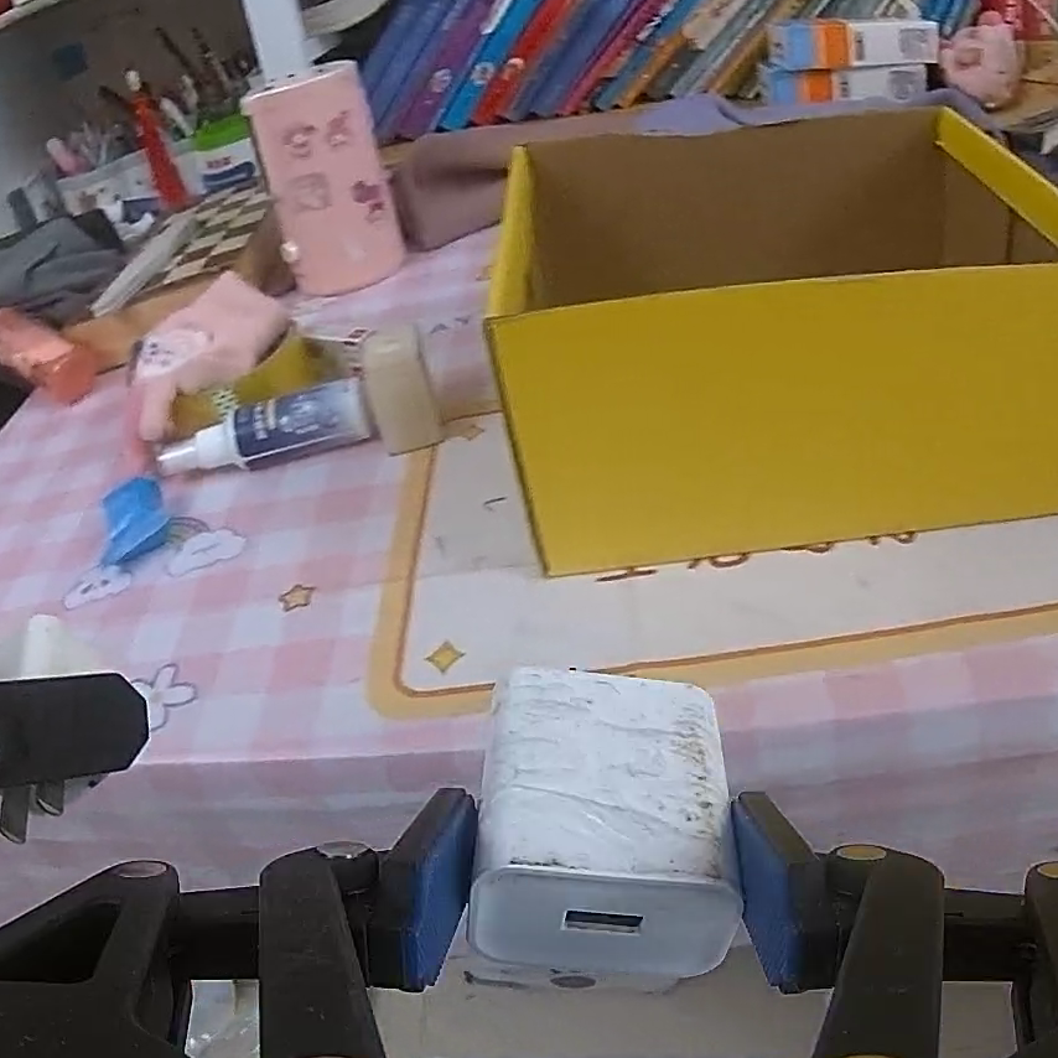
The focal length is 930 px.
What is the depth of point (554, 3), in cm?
69.9
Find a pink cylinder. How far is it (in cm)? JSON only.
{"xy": [325, 176], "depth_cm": 56.6}
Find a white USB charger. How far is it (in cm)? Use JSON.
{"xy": [600, 820], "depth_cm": 12.5}
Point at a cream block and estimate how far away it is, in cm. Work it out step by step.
Position in the image: (405, 387)
Edge pixels: (381, 330), (416, 450)
Span in pixels = sqrt((416 - 381)^2 + (450 - 330)^2) = 125 px
Real span: about 6.3 cm
Depth = focal length * real span / span in pixels = 930 * 6.3 / 125 = 46.9 cm
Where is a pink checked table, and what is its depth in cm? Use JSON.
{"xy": [257, 659], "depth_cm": 35.8}
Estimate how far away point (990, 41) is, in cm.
64.6
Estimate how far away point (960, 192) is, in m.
0.427
